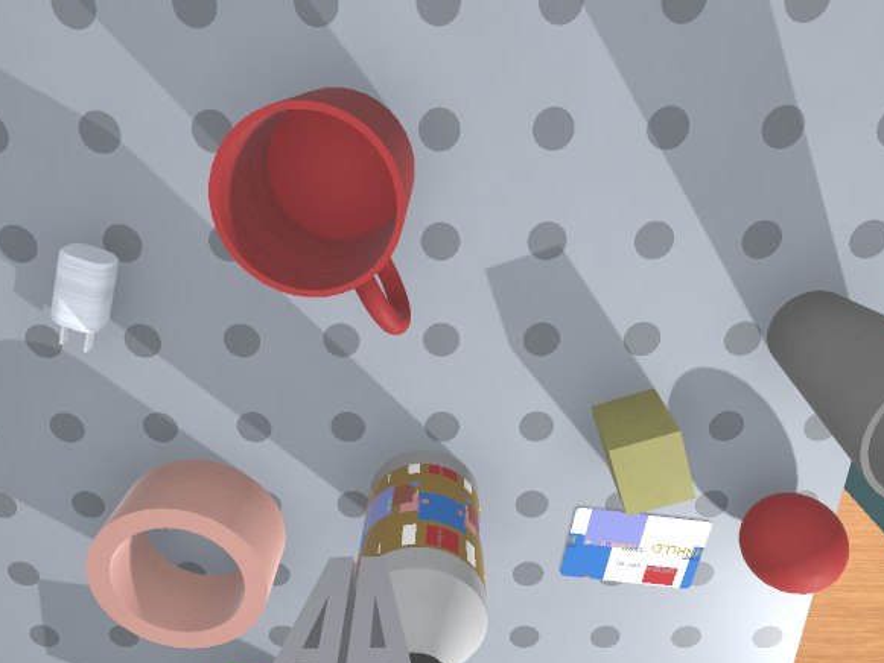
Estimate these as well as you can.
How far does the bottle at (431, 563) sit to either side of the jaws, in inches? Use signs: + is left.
-0.4
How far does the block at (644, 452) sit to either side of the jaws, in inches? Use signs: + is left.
-4.7
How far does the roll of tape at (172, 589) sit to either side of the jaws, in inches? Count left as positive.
5.9
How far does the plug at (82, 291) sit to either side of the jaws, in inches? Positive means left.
6.3
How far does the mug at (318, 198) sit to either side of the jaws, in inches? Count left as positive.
1.7
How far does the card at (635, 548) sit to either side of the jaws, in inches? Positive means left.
-5.5
